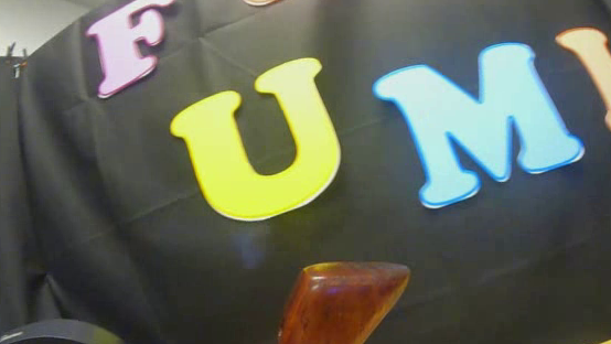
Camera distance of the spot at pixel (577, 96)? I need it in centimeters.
About 63.3 centimeters.
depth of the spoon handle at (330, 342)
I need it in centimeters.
Close to 8.2 centimeters.
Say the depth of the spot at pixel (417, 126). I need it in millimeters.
689 millimeters.
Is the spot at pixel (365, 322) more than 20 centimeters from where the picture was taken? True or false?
false
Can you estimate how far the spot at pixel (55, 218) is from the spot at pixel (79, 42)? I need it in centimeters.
Estimated: 65.7 centimeters.
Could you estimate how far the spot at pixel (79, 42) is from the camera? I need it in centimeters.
Somewhere near 92.3 centimeters.
